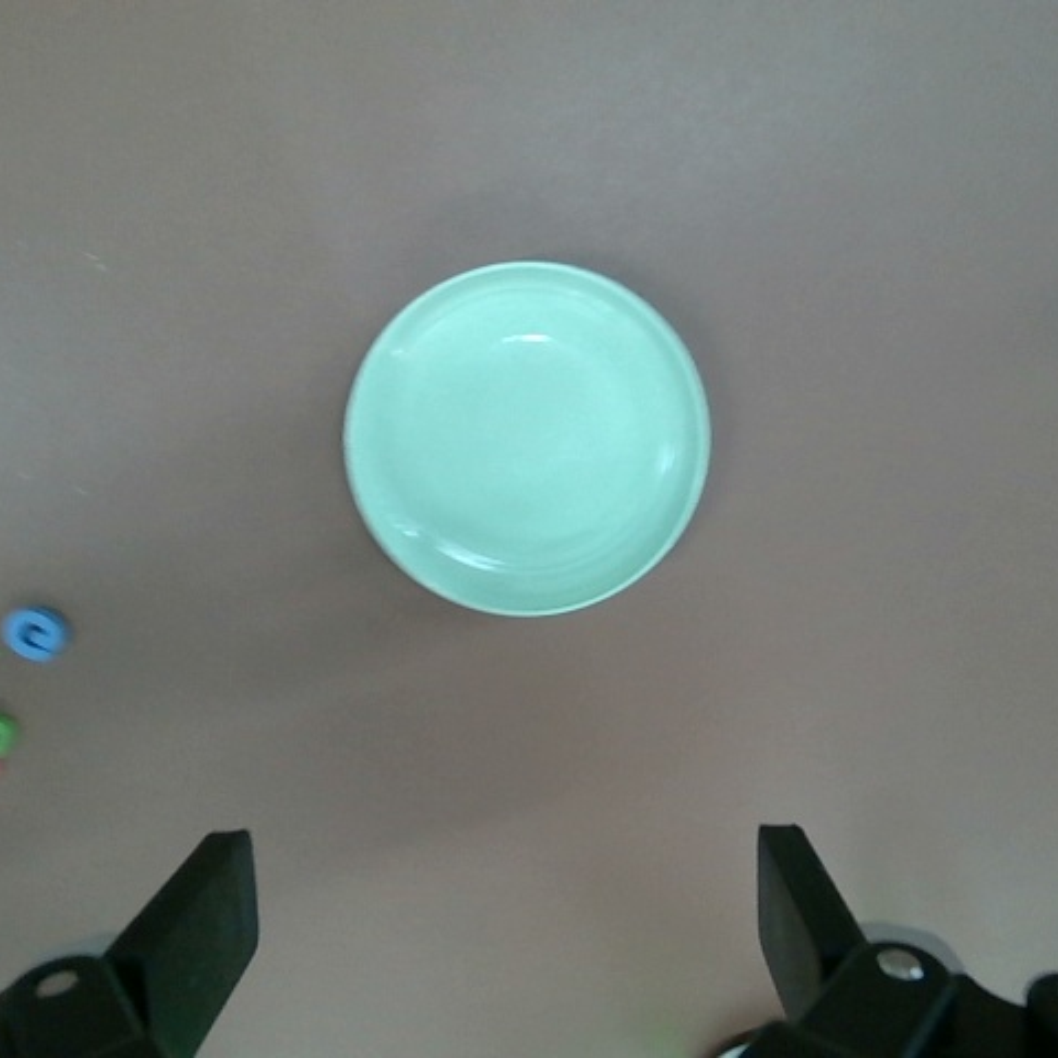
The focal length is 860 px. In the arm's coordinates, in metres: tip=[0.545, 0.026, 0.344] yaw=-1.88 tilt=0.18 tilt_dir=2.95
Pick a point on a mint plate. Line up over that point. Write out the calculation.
Mint plate: at (527, 437)
Going straight down, the gripper lands at: (524, 460)
Error right in the picture ≈ 0.002 m
Error up in the picture ≈ 0.013 m
Picture right, in the arm's axes = (cos(yaw), sin(yaw)) = (cos(-1.88), sin(-1.88)) = (-0.304, -0.953)
Picture up, in the arm's axes = (-sin(yaw), cos(yaw)) = (0.953, -0.304)
Move = error right × picture right + error up × picture up = 0.002 × (-0.304, -0.953) + 0.013 × (0.953, -0.304) = (0.012, -0.006) m
Target = tip + move = (0.545, 0.026) + (0.012, -0.006) = (0.557, 0.020) m
Distance to move = √(0.012² + (-0.006)²) = 0.013 m
Already lined up (within 0.02 m)? 0.013 < 0.02, so yes
